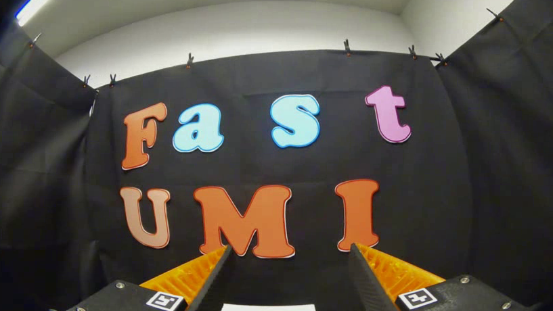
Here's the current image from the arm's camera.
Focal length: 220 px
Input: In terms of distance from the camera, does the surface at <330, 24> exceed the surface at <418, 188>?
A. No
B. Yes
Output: B
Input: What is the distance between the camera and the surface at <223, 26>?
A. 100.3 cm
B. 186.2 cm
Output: B
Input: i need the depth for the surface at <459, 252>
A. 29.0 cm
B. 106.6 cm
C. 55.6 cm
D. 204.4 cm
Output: C
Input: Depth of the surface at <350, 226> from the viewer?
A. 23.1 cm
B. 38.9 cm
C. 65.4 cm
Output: C
